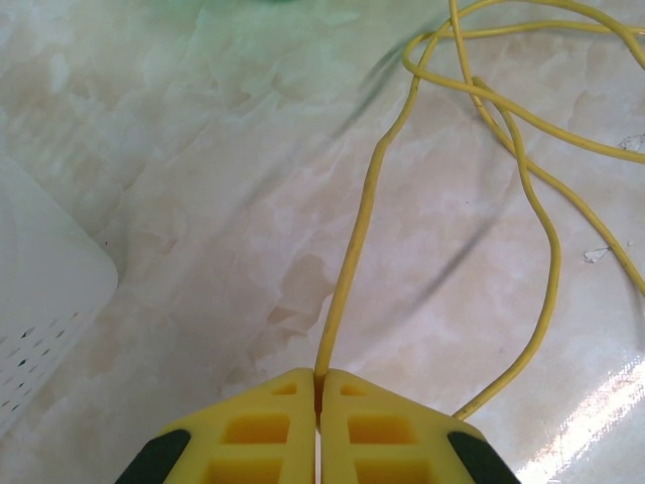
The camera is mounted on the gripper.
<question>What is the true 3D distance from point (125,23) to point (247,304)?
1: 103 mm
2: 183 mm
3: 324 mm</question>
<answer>2</answer>
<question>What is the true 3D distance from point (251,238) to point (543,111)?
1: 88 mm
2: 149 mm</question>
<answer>2</answer>
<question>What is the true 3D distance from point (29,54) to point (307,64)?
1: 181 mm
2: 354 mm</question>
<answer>1</answer>
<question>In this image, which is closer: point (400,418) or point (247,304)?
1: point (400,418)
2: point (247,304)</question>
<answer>1</answer>
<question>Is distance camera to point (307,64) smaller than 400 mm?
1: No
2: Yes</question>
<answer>2</answer>
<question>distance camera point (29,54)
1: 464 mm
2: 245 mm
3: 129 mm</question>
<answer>2</answer>
